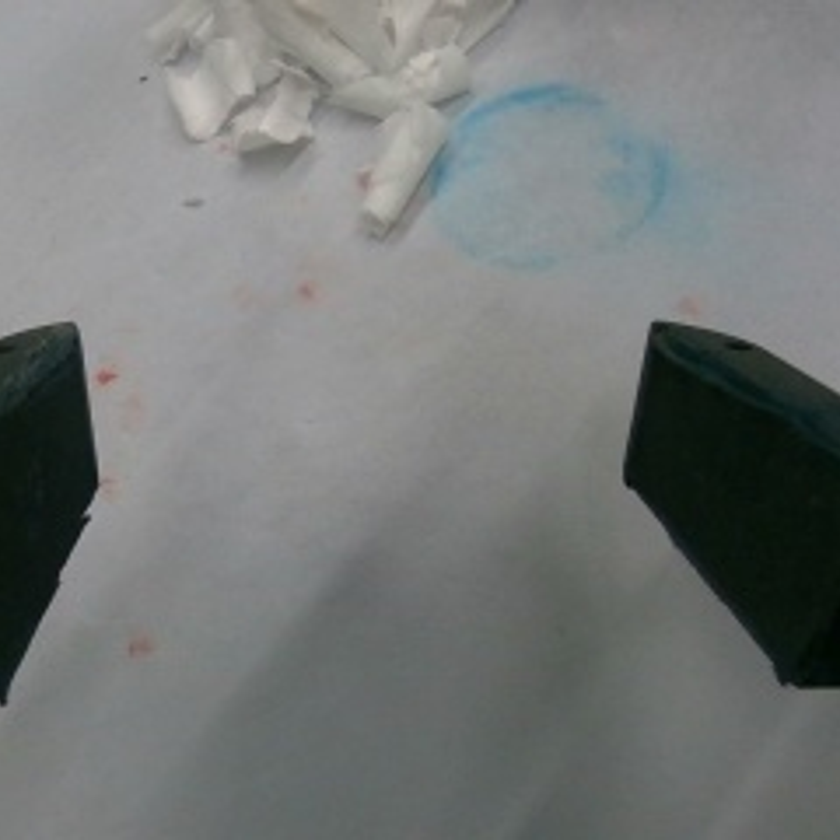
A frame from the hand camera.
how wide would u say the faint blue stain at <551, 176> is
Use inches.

~1.8 in

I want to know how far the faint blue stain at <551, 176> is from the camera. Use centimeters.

~15.0 cm

